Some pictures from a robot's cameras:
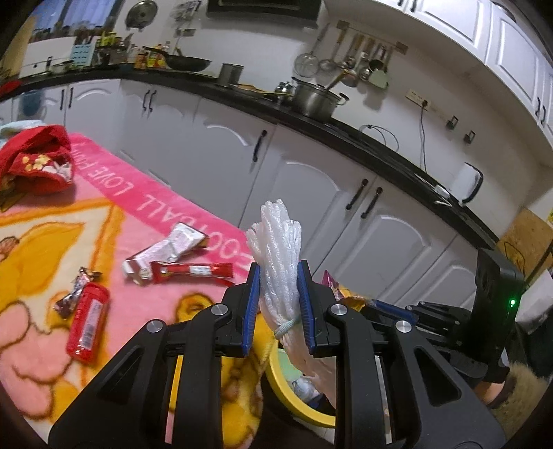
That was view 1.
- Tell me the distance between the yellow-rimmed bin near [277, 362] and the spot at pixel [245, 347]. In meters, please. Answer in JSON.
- {"result_m": 0.239}
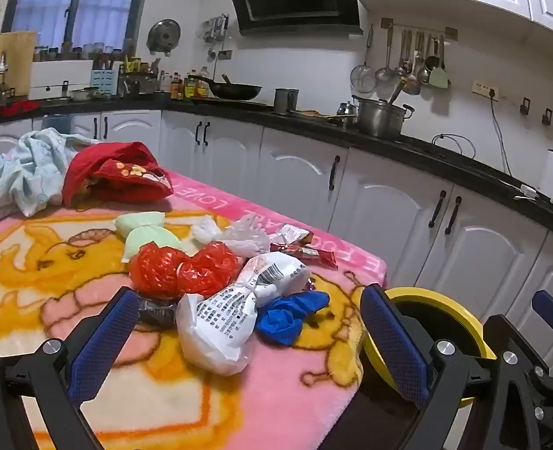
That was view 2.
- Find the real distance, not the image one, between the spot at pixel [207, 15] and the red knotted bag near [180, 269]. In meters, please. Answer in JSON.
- {"result_m": 2.441}
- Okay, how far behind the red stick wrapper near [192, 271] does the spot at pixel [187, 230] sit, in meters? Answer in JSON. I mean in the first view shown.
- {"result_m": 0.038}
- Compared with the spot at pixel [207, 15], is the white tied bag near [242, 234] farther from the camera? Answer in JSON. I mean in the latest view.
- {"result": false}
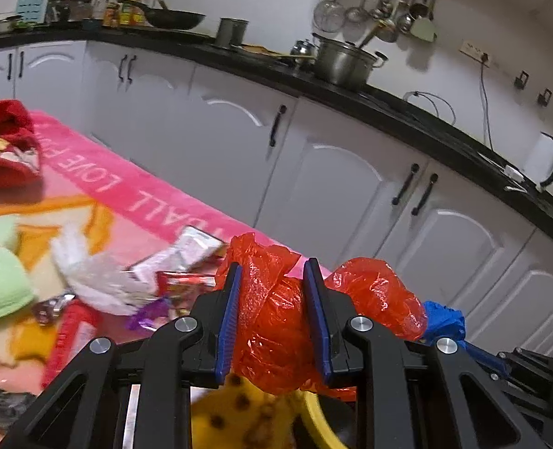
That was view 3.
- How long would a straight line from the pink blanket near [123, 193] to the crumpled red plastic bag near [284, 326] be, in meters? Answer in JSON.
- {"result_m": 0.360}
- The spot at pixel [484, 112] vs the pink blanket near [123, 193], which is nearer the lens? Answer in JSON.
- {"result": "pink blanket near [123, 193]"}
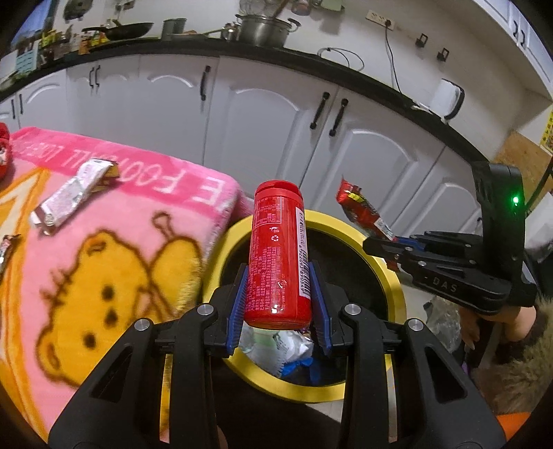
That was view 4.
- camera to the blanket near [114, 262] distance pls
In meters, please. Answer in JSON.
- {"result_m": 0.143}
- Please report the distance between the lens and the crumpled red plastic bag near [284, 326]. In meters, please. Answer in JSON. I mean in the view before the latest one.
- {"result_m": 0.102}
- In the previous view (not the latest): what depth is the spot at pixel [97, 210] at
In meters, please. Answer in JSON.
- {"result_m": 0.320}
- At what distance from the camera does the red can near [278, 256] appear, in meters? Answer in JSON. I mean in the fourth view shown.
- {"result_m": 0.105}
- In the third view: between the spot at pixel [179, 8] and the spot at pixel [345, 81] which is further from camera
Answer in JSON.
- {"result": "spot at pixel [179, 8]"}
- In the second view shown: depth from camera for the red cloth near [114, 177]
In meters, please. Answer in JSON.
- {"result_m": 0.425}
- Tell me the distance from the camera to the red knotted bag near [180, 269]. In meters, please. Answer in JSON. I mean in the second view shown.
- {"result_m": 0.253}
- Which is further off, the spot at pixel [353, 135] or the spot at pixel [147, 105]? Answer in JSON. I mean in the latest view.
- {"result": "spot at pixel [147, 105]"}
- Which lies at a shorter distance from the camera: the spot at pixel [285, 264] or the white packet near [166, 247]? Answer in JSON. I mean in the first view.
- {"result": "spot at pixel [285, 264]"}
